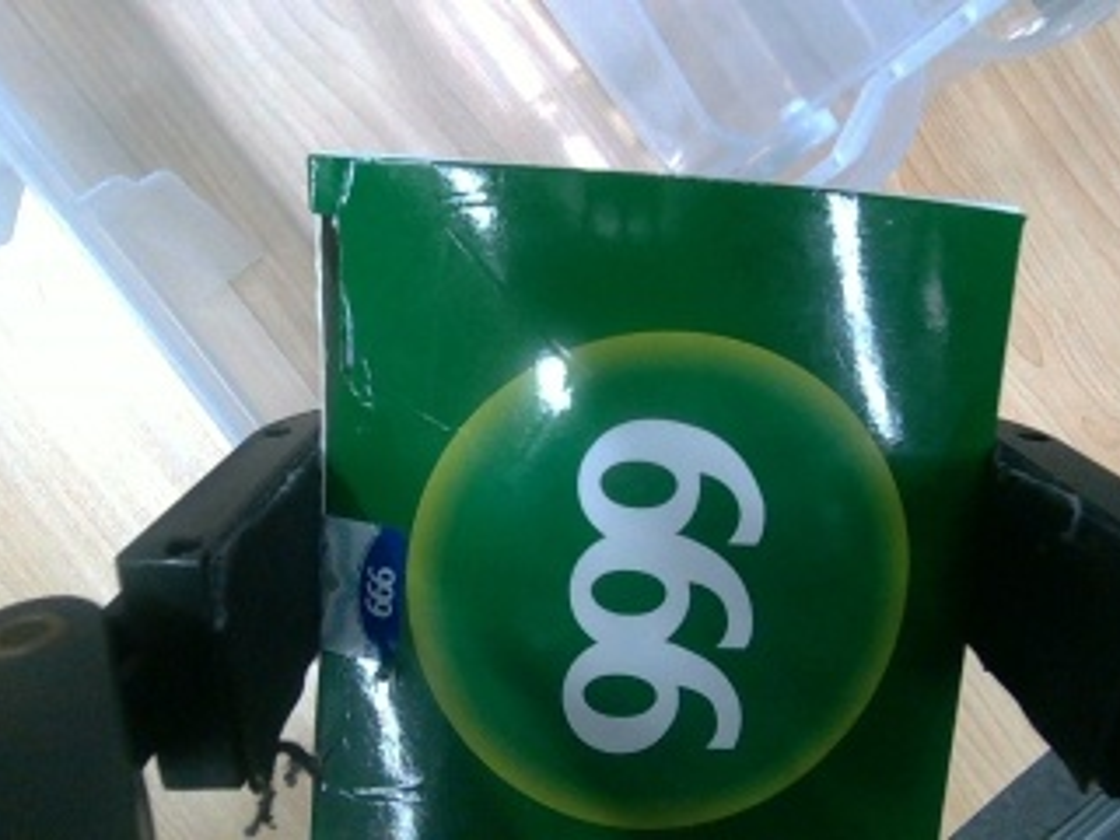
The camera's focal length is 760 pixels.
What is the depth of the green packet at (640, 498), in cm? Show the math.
Actual size: about 7.1 cm
Endpoints: (330, 498), (974, 498)
Size in the image = 974 - 330 = 644 px
Distance = focal length * actual size / size in the image = 760 * 7.1 / 644 = 8.4 cm
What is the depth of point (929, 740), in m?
0.087
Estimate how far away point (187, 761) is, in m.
0.070
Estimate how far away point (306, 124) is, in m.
0.262
